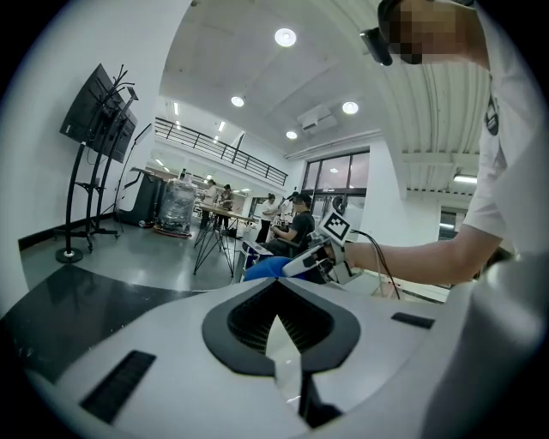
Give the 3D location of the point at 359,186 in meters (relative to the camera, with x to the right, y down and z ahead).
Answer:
(3.275, -1.174, 4.412)

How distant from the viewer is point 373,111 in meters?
1.08

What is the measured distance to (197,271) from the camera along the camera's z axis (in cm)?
132.3

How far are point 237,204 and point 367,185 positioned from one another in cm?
647.1

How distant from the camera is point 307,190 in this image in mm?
6503

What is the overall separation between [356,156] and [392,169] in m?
1.80

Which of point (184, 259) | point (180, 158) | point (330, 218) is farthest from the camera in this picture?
point (180, 158)

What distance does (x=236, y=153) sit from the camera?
583.3cm

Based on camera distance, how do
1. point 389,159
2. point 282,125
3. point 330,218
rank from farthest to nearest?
1. point 282,125
2. point 389,159
3. point 330,218

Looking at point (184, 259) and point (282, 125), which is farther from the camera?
point (282, 125)

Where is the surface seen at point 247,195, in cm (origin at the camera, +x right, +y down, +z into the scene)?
(-162.8, -131.7, 764.0)

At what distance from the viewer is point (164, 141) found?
3701 millimetres

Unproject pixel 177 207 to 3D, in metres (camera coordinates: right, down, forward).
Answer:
(-1.795, -0.184, 2.090)

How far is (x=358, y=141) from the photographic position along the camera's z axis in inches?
167.33

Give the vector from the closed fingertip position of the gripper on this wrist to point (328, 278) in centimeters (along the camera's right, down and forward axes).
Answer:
(11.5, 8.5, 15.5)

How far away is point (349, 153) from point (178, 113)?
852.7 cm

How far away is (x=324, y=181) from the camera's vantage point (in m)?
5.85

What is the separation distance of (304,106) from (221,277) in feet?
20.39

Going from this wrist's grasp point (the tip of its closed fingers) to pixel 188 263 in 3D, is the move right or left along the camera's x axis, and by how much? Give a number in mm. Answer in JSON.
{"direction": "left", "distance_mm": 1087}

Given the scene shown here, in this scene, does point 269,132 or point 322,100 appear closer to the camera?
point 322,100

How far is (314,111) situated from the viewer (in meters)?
4.04

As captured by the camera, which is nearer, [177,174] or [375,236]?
[375,236]

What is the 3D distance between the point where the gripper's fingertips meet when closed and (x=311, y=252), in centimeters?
16.3

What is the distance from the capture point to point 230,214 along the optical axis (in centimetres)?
138.7

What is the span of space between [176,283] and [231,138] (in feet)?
25.31

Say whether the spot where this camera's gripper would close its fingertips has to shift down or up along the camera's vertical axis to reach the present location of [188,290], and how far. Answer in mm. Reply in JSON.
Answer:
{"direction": "down", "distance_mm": 610}

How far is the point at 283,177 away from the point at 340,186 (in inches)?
134.52
